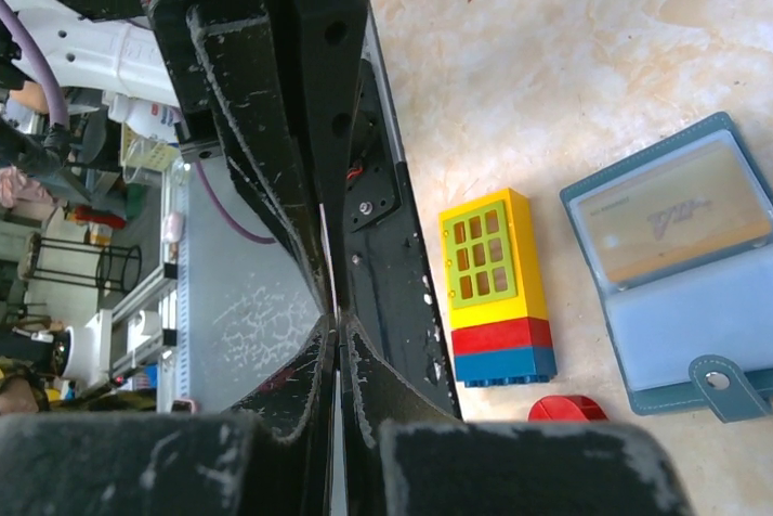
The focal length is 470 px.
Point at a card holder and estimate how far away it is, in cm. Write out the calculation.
Position in the image: (693, 299)
Opposite edges: (657, 144), (750, 419)
Apparent size = √((750 − 657)² + (419 − 144)²) = 290 px
Physical size ≈ 16.6 cm
Depth = focal length × physical size ÷ apparent size = 470 × 16.6 ÷ 290 = 26.9 cm
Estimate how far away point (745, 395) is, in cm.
22.2
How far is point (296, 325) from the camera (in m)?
0.544
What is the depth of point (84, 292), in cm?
366.7
